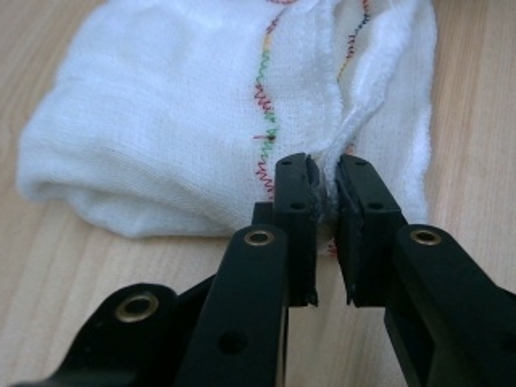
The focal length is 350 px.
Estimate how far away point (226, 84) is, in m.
0.115
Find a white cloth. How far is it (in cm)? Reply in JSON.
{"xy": [152, 129], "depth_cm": 10.5}
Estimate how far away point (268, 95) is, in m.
0.111
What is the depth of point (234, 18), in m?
0.133
